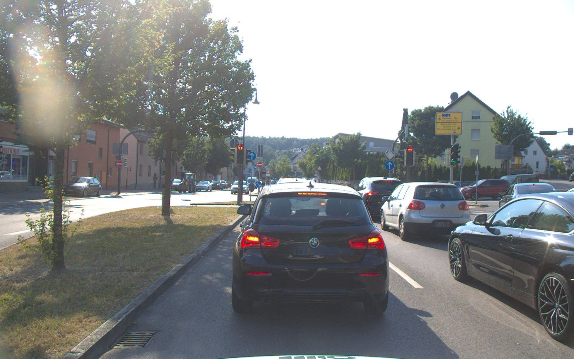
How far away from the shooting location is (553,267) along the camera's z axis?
507cm

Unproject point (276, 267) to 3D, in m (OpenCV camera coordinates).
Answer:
(-0.15, 0.87, 4.84)

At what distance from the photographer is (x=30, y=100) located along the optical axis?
6.62 m

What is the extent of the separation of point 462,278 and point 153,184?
64.0 meters

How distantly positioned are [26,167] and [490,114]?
58.5 m

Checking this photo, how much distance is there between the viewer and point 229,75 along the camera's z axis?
16607mm

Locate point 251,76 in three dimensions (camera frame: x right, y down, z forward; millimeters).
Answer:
(-1416, -3387, 17133)

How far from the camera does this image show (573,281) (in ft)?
15.0

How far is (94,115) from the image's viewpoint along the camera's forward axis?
24.1 feet

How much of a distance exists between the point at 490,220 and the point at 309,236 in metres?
3.13

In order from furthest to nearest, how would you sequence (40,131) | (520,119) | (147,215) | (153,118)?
(520,119)
(40,131)
(147,215)
(153,118)

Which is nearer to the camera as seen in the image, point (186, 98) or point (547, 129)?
point (186, 98)

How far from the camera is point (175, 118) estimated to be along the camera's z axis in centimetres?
1737

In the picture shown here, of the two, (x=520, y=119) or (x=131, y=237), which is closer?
(x=131, y=237)

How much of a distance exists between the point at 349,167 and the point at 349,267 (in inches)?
2267

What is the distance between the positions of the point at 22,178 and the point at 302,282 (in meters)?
37.9

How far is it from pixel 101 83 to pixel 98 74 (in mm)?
604

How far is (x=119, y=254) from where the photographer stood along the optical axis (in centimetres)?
867

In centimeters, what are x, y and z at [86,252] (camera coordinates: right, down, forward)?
(-374, 132, 882)

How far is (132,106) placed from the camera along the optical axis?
14966 mm

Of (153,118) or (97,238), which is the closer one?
(97,238)

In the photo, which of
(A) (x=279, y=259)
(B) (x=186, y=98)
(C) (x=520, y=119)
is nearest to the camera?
(A) (x=279, y=259)

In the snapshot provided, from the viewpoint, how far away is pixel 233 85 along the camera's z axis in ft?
54.0
